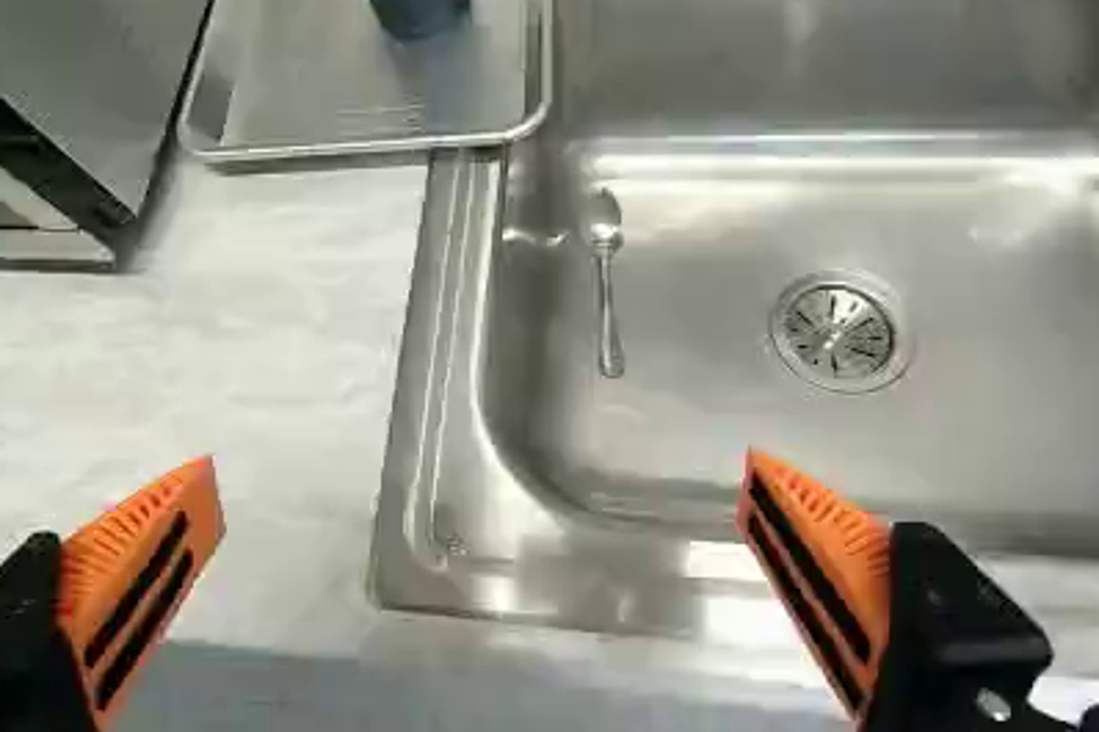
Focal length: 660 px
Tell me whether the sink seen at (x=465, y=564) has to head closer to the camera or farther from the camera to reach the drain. Farther
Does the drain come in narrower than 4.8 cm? No
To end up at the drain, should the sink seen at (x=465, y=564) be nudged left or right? Right
